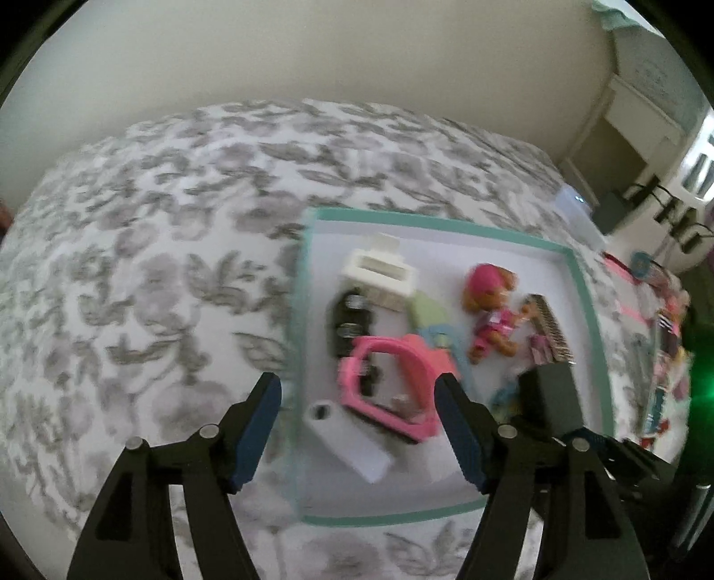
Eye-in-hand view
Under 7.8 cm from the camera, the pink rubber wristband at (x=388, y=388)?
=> no
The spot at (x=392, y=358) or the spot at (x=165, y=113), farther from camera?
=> It would be the spot at (x=165, y=113).
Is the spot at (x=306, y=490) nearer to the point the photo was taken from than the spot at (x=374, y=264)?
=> yes
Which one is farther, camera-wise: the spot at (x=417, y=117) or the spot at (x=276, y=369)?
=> It's the spot at (x=417, y=117).
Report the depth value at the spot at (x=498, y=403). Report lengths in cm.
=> 18.2 cm.
